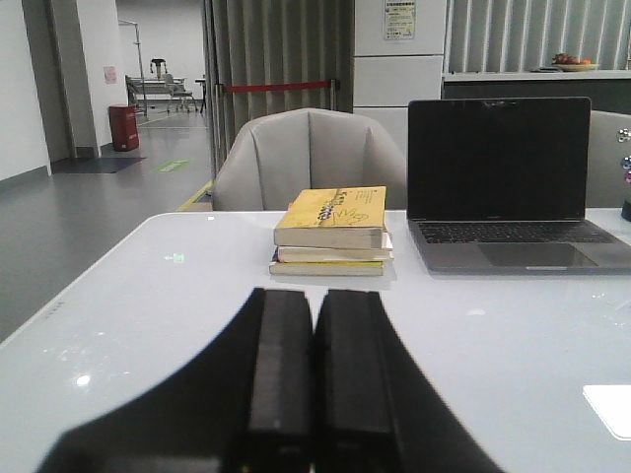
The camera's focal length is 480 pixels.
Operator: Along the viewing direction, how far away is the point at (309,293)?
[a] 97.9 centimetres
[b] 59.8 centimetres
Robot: [b] 59.8 centimetres
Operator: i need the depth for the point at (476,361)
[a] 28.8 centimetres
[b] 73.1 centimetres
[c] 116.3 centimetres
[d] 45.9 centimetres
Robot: [d] 45.9 centimetres
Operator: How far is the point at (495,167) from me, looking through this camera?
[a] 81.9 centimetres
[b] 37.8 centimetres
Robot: [a] 81.9 centimetres
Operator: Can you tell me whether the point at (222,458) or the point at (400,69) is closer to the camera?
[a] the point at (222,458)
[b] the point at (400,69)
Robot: [a] the point at (222,458)
